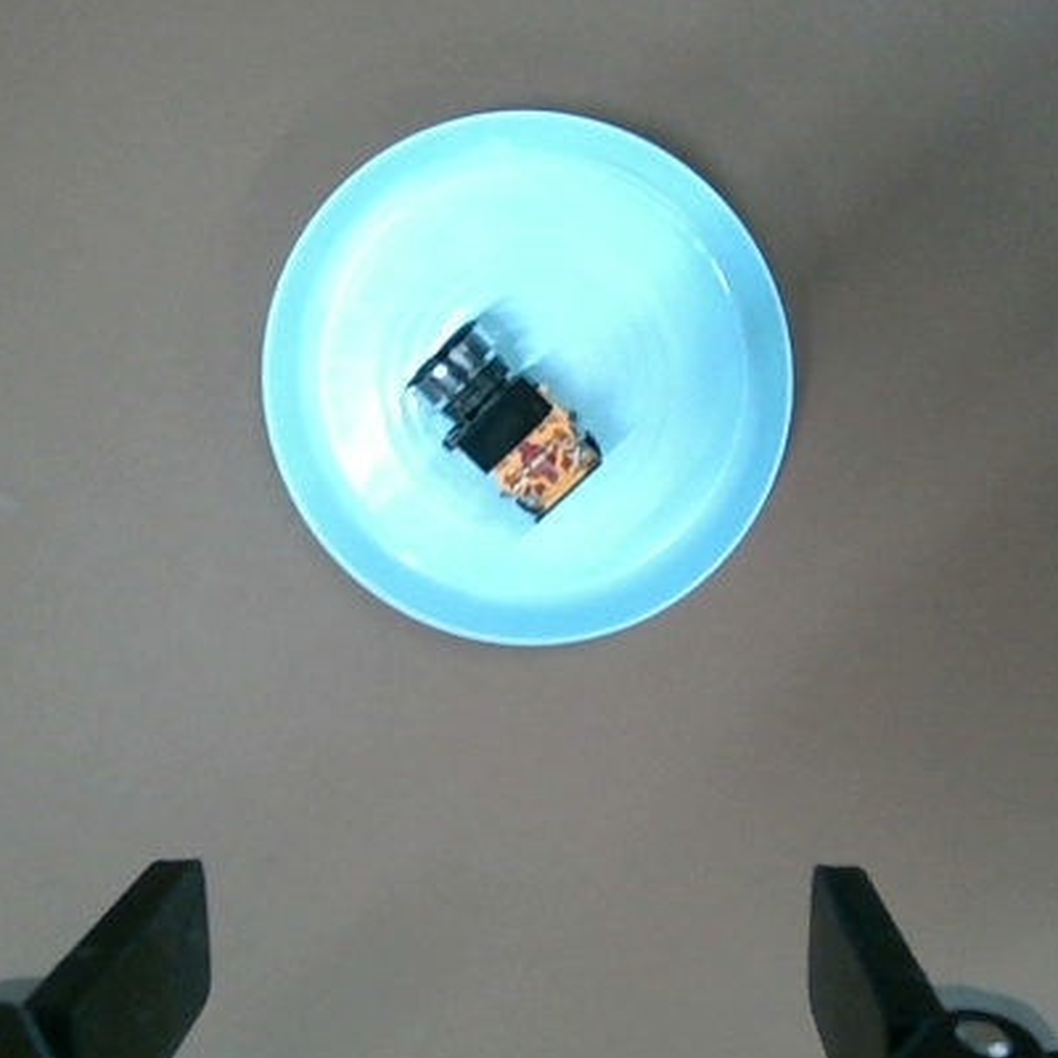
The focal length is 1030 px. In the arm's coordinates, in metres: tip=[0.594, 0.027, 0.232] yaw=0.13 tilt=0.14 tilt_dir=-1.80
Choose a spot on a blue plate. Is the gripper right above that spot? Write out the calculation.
Blue plate: at (696, 525)
Where the gripper would land: (574, 569)
Gap right in the picture ≈ 0.046 m
Gap up in the picture ≈ 0.017 m
Picture right, in the arm's axes = (cos(yaw), sin(yaw)) = (cos(0.13), sin(0.13)) = (0.992, 0.130)
Picture up, in the arm's axes = (-sin(yaw), cos(yaw)) = (-0.130, 0.992)
Move = gap right × picture right + gap up × picture up = 0.046 × (0.992, 0.130) + 0.017 × (-0.130, 0.992) = (0.043, 0.023) m
Target = tip + move = (0.594, 0.027) + (0.043, 0.023) = (0.637, 0.050) m
Distance to move = √(0.043² + 0.023²) = 0.049 m
Lined up (within 0.02 m)? 0.049 ≥ 0.02, so no
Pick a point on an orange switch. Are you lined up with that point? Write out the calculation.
Orange switch: at (509, 427)
Where the gripper would land: (574, 569)
Gap right in the picture ≈ -0.020 m
Gap up in the picture ≈ 0.056 m
Picture right, in the arm's axes = (cos(yaw), sin(yaw)) = (cos(0.13), sin(0.13)) = (0.992, 0.130)
Picture up, in the arm's axes = (-sin(yaw), cos(yaw)) = (-0.130, 0.992)
Move = gap right × picture right + gap up × picture up = -0.020 × (0.992, 0.130) + 0.056 × (-0.130, 0.992) = (-0.027, 0.053) m
Target = tip + move = (0.594, 0.027) + (-0.027, 0.053) = (0.567, 0.080) m
Distance to move = √((-0.027)² + 0.053²) = 0.059 m
Lined up (within 0.02 m)? 0.059 ≥ 0.02, so no
